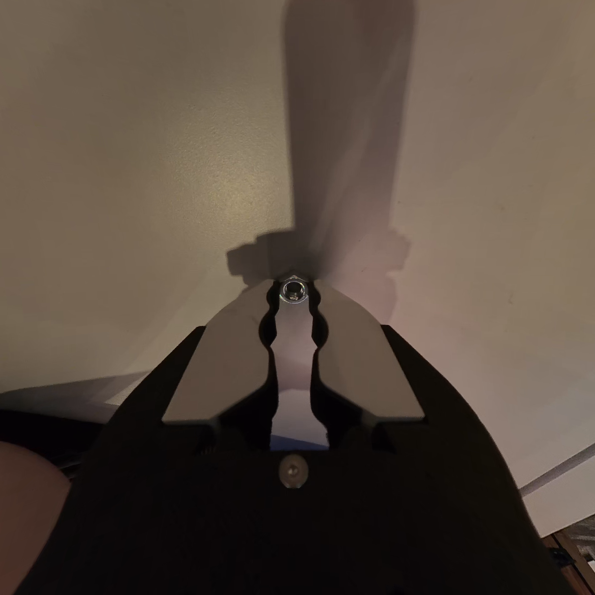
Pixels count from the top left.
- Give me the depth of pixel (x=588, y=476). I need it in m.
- 0.296 metres.
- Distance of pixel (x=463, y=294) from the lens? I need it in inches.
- 6.1 inches.
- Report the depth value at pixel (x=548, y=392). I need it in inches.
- 8.2 inches.
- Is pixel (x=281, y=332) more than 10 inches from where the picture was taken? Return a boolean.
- False
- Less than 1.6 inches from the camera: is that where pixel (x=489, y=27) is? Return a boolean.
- False
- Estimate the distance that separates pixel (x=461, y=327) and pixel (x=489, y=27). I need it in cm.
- 14.8 centimetres.
